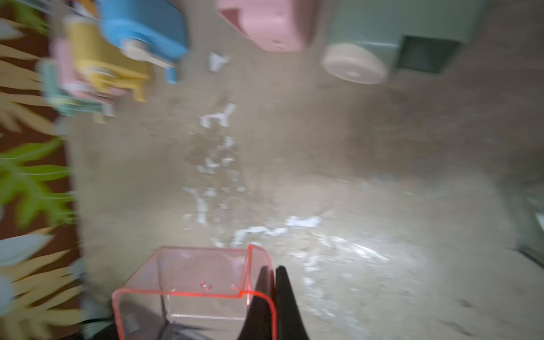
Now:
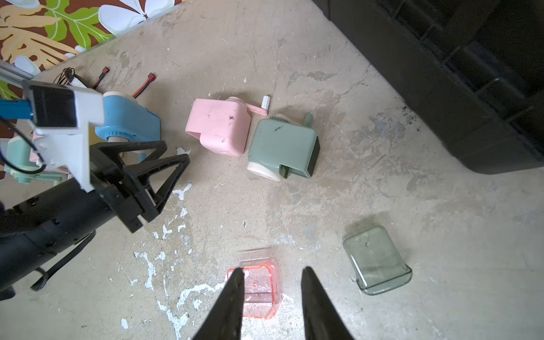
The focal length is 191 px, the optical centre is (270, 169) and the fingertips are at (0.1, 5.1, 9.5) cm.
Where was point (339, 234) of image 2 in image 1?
[492, 174]
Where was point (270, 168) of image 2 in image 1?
[376, 50]
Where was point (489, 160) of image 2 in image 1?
out of view
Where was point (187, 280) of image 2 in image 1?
[241, 220]
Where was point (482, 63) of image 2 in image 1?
out of view
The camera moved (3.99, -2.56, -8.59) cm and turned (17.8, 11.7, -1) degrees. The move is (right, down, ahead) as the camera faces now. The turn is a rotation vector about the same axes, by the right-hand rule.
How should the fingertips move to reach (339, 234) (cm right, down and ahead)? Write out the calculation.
Same point in image 1: (492, 174)
Lens distortion: small
With the camera's turn undone = (492, 174) rotated by (-17.8, -11.7, 1) degrees = (425, 232)
Disparity in x = 425 − 339 = 86 px
Pixels from centre = 425 − 270 = 155 px
Depth = (focal length × move right − pixels from centre × move ahead) / disparity = (191 × 3.99 − 155 × (-8.59)) / 86 = (762.09 − (-1331.45)) / 86 = 2093.54 / 86 = 24.3 cm
Right of the camera ≈ 8.7 cm
Down from the camera ≈ 7.7 cm
From the fingertips = (right, down, depth) − fingertips = (8.7, 7.7, 24.3) − (0.1, 5.1, 9.5) = (8.6, 2.6, 14.8) cm
If I closed now, would that point be between the fingertips? no
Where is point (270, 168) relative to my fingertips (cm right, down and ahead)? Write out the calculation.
Same point in image 1: (376, 50)
Lens distortion: small
With the camera's turn undone = (376, 50) rotated by (-17.8, -11.7, 1) degrees = (322, 128)
Disparity in x = 322 − 270 = 52 px
Pixels from centre = 322 − 270 = 52 px
Depth = (focal length × move right − pixels from centre × move ahead) / disparity = (191 × 3.99 − 52 × (-8.59)) / 52 = (762.09 − (-446.68)) / 52 = 1208.77 / 52 = 23.2 cm
Right of the camera = (x − centre x) × depth / focal length = (270 − 270) × 23.2 / 191 = 0.0 cm
Down from the camera = (y − centre y) × depth / focal length = (168 − 169) × 23.2 / 191 = -0.1 cm
From the fingertips = (right, down, depth) − fingertips = (0.0, -0.1, 23.2) − (0.1, 5.1, 9.5) = (-0.1, -5.2, 13.7) cm
If I closed now, would that point be between the fingertips? no
